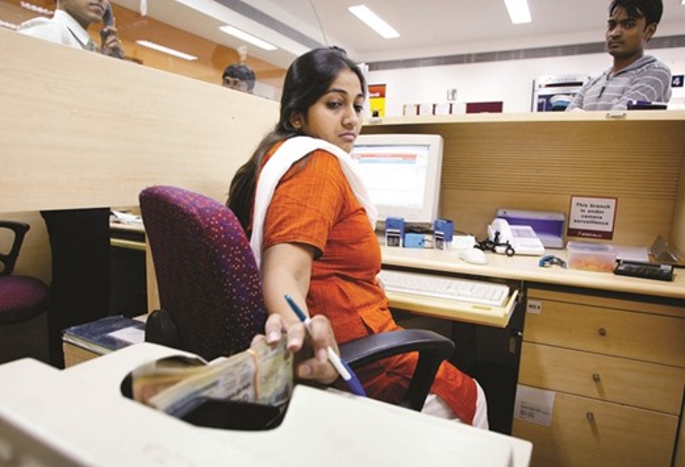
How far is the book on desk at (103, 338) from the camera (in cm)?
118.9
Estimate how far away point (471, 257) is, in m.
1.364
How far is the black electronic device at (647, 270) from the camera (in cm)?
116.1
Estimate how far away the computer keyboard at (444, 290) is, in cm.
122.2
